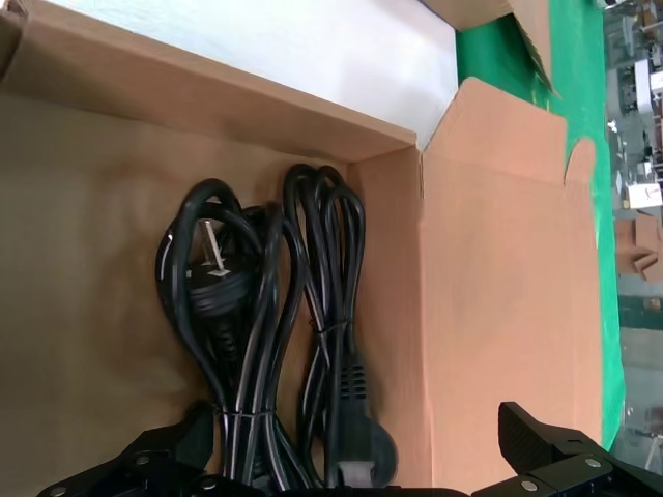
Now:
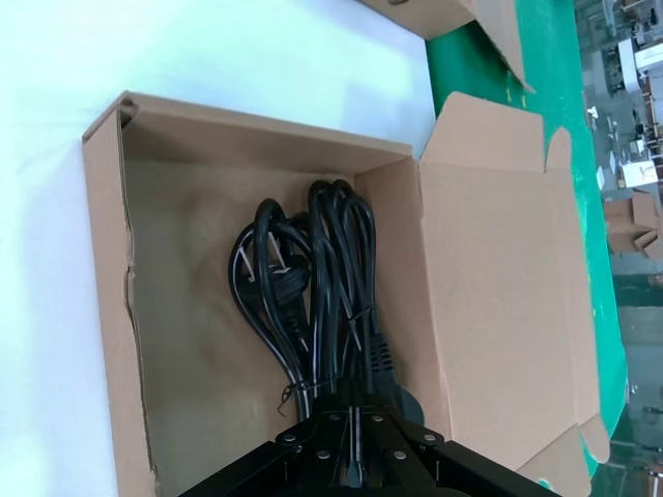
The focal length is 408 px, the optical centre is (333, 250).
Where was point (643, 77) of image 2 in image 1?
[657, 99]
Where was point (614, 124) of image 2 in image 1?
[624, 144]
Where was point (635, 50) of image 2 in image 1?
[651, 71]
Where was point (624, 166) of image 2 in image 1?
[630, 186]
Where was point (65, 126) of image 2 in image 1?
hidden
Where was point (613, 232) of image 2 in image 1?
[617, 252]
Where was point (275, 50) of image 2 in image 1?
[301, 18]
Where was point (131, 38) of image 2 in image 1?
out of view
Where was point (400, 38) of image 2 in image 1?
[431, 25]
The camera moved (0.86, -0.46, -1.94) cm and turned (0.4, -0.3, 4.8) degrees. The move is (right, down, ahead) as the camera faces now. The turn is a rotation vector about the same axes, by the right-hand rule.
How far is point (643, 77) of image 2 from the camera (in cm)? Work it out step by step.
Match in image 1: (657, 99)
Lens distortion: small
Corrected for the turn = (657, 99) rotated by (-0.4, 0.3, -4.8) degrees = (646, 75)
Parallax in x = 646 - 643 = 3 px, too small to triangulate
Depth ≈ 483.2 cm
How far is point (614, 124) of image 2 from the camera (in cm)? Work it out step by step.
Match in image 1: (624, 144)
Lens distortion: small
Corrected for the turn = (624, 144) rotated by (-0.4, 0.3, -4.8) degrees = (617, 123)
Parallax in x = 617 - 614 = 3 px, too small to triangulate
Depth ≈ 443.9 cm
